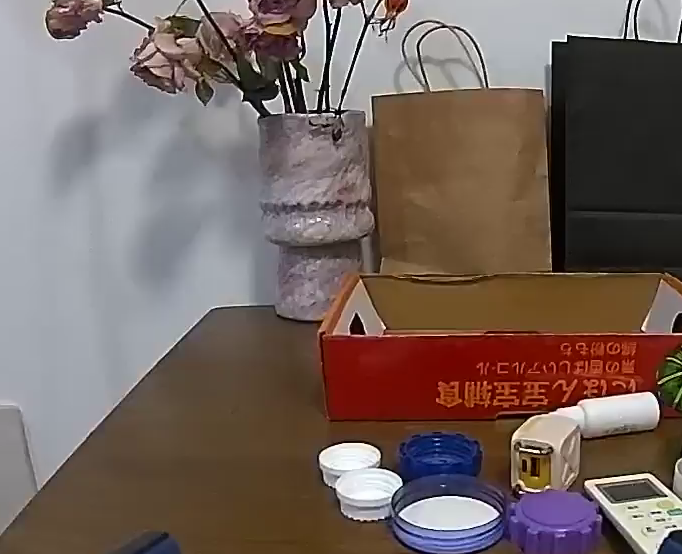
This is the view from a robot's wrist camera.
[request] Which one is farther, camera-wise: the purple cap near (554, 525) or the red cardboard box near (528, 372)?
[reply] the red cardboard box
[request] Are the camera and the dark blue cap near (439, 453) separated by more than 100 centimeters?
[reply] no
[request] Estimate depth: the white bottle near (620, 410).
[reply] That's 51.2 centimeters.
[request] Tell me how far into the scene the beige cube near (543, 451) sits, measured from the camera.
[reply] The beige cube near (543, 451) sits about 42.8 centimeters away.
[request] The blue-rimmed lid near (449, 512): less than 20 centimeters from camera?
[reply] no
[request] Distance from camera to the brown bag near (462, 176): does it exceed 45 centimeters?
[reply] yes
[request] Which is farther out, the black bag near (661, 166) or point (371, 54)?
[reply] Looks like point (371, 54).
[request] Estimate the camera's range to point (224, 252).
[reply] Point (224, 252) sits about 99.0 centimeters away.
